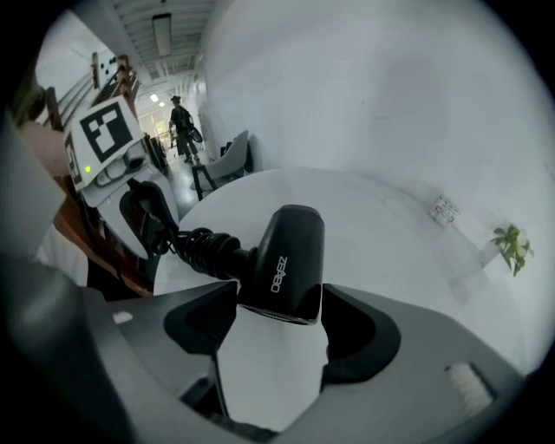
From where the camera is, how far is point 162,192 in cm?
15.7

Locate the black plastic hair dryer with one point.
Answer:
[282,259]

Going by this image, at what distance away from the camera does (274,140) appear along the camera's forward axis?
28.94 inches

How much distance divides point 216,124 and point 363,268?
2175 mm

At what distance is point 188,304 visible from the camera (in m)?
0.062

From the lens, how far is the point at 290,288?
0.102m

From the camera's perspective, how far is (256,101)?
0.680 m

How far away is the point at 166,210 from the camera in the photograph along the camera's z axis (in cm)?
16.7

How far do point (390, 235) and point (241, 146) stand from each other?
38.64 inches

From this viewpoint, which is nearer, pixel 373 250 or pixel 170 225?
pixel 170 225

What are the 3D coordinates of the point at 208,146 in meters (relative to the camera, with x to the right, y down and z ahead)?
(-1.490, -1.552, 2.302)

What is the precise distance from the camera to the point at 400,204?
0.279 meters

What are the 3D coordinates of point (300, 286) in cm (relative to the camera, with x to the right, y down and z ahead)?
(1.7, 5.6, 10.3)

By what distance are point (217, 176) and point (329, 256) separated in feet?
3.005

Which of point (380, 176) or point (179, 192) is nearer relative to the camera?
point (380, 176)

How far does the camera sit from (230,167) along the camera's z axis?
860mm

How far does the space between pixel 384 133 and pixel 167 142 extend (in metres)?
4.321

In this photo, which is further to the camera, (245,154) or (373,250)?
(245,154)
